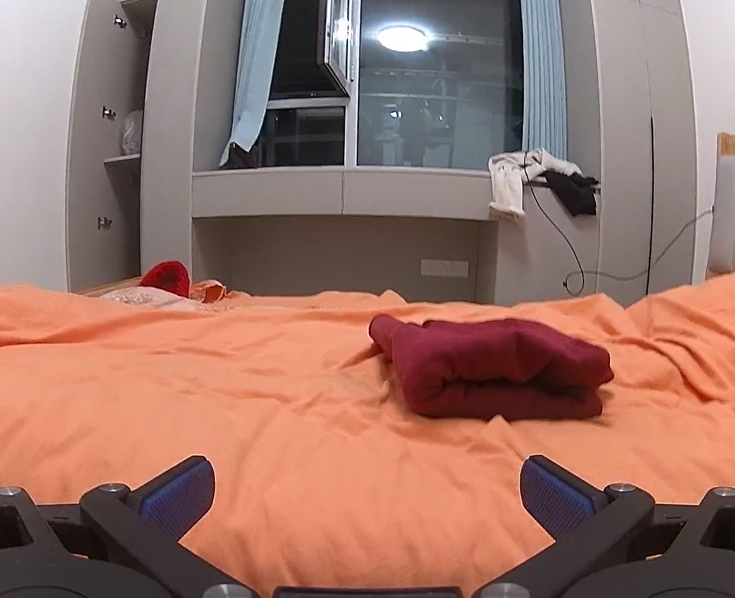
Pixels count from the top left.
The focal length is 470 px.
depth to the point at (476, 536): 22.0 cm.
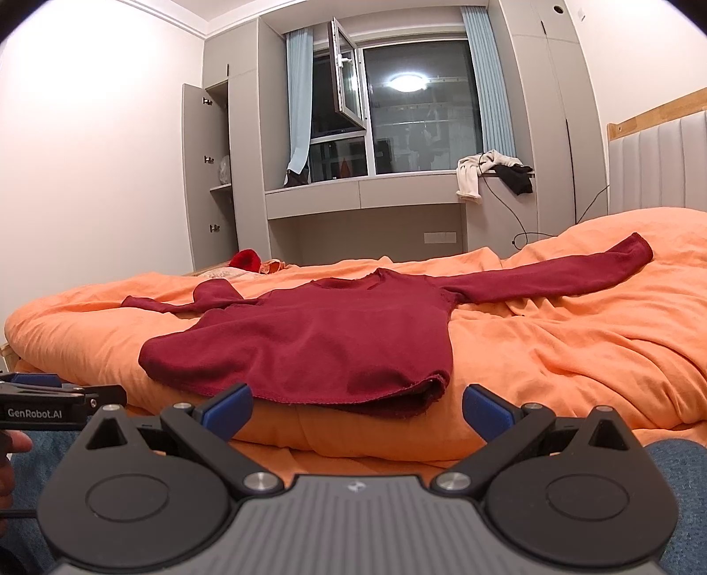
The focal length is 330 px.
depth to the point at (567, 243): 61.1 cm.
